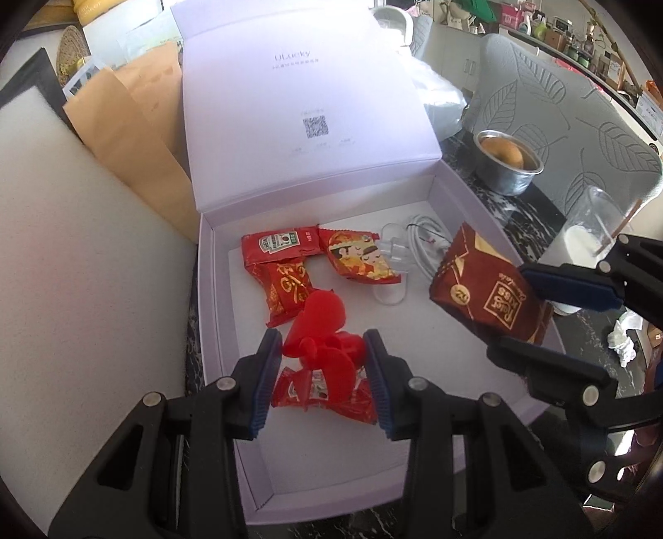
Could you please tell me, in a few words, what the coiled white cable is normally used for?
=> Charging or connecting devices
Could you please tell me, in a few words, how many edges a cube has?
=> Twelve edges
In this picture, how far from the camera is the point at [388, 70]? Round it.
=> roughly 19 cm
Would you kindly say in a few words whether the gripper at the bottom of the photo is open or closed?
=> Open, at least partly
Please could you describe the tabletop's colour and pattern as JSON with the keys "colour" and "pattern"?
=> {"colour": "black with white veins", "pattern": "marbled"}
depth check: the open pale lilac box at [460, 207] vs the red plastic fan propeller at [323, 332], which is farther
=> the open pale lilac box
